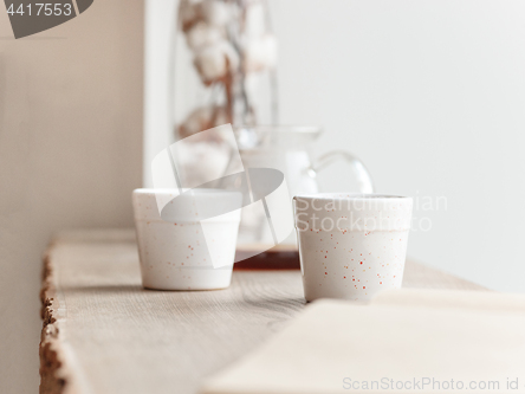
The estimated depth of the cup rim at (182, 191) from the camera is 29.1 inches.
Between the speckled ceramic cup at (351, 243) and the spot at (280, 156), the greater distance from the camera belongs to the spot at (280, 156).
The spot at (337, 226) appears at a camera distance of 25.8 inches.
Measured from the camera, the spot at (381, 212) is 25.8 inches away.
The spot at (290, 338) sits 19.4 inches from the camera.
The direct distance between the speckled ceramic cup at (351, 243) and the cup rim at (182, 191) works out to 6.2 inches.
